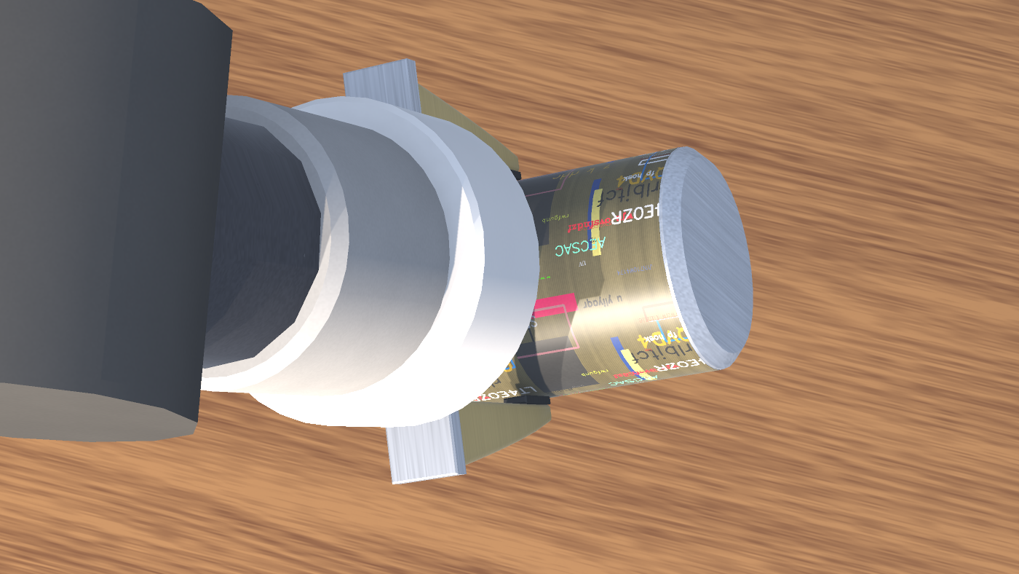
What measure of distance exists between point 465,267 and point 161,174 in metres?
0.136

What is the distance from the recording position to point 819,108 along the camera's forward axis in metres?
0.896

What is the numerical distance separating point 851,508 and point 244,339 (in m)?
0.389

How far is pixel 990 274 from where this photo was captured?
880 millimetres

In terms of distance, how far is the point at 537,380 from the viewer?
0.691 metres

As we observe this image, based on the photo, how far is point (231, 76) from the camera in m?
0.906

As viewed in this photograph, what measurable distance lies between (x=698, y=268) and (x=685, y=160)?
0.107 ft

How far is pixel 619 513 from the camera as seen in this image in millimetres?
866

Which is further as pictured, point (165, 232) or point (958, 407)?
point (958, 407)

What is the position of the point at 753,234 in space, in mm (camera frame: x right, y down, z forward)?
(92, -20, 886)

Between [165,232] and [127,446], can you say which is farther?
[127,446]

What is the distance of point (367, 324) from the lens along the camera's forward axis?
0.555 metres

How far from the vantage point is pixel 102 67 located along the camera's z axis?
457 millimetres

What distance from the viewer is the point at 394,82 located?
2.094ft

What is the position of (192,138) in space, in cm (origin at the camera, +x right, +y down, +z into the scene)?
(-6.3, -3.0, 47.1)

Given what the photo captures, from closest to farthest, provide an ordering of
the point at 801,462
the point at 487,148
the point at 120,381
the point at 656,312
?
the point at 120,381 < the point at 487,148 < the point at 656,312 < the point at 801,462

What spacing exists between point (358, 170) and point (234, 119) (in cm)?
3.4

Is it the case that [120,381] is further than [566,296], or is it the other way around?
[566,296]

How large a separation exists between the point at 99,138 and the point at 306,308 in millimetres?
95

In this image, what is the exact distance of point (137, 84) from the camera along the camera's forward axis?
1.511 ft

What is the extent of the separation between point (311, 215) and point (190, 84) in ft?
0.225

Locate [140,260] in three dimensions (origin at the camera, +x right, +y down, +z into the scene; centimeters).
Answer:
(-7.1, -0.5, 45.7)

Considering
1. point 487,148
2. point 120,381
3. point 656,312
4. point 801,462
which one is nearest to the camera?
point 120,381
